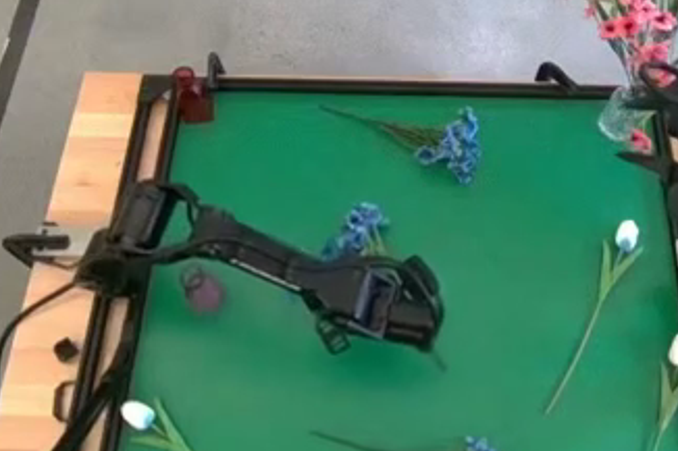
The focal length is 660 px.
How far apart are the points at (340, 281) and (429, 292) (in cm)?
20.1
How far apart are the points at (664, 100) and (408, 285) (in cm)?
42.9
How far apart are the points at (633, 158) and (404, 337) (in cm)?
34.8
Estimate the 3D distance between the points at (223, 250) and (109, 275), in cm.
29.8
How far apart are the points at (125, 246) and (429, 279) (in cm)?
40.9
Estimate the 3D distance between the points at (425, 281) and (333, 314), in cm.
19.3
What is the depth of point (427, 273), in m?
0.935
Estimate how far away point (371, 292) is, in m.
0.790
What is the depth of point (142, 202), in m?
0.709
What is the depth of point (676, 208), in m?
0.626
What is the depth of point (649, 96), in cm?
69.0
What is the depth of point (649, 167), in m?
0.671
